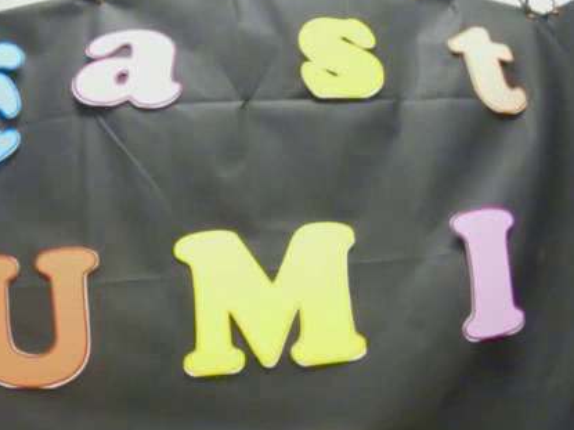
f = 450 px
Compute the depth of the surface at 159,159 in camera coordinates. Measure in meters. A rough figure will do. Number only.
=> 0.88
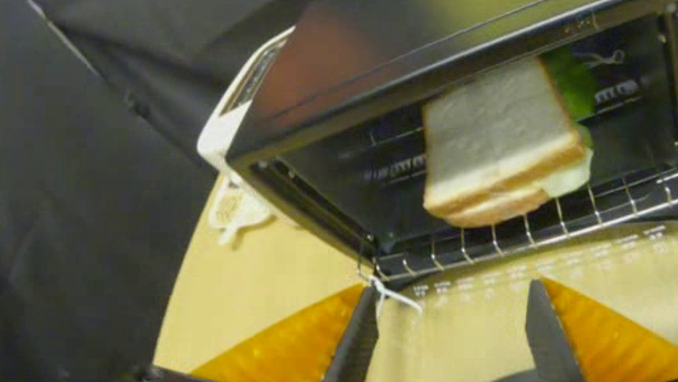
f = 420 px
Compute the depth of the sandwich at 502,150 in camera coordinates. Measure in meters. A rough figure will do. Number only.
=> 0.23
